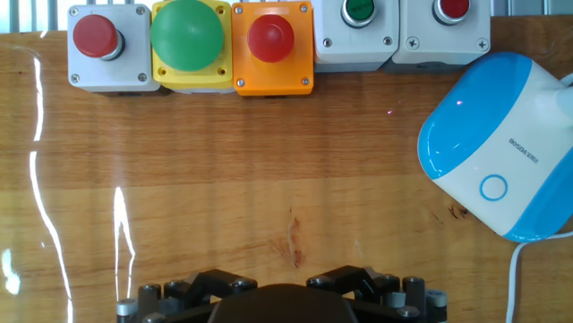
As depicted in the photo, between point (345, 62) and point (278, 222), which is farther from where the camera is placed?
point (278, 222)

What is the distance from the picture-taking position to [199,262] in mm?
419

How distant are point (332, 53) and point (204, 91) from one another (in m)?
0.136

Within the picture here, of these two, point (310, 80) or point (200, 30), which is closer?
point (200, 30)

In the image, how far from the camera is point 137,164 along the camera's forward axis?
0.418m

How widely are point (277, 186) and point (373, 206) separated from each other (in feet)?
0.337

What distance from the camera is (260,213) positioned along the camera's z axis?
0.421 meters

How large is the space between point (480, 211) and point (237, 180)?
0.806 feet

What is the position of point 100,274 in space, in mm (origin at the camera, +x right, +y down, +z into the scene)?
(-193, 120, 417)

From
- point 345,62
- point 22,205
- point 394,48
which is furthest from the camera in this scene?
point 22,205

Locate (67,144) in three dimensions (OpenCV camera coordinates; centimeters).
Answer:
(-22.7, -1.3, 41.7)

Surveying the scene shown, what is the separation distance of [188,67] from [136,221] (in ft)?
0.582

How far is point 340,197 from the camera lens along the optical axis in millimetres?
423

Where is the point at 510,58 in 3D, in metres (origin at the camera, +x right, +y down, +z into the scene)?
(0.219, -0.098, 0.402)

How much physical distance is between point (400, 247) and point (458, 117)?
0.144m

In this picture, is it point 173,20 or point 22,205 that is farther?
point 22,205

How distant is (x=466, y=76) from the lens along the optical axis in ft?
1.337

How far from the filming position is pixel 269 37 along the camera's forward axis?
0.334 meters

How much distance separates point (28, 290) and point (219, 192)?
0.720 feet

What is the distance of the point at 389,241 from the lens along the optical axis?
424 millimetres

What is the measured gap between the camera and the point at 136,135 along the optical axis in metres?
0.418

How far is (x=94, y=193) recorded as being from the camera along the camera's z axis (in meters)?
0.417

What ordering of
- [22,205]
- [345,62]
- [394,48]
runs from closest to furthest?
1. [394,48]
2. [345,62]
3. [22,205]
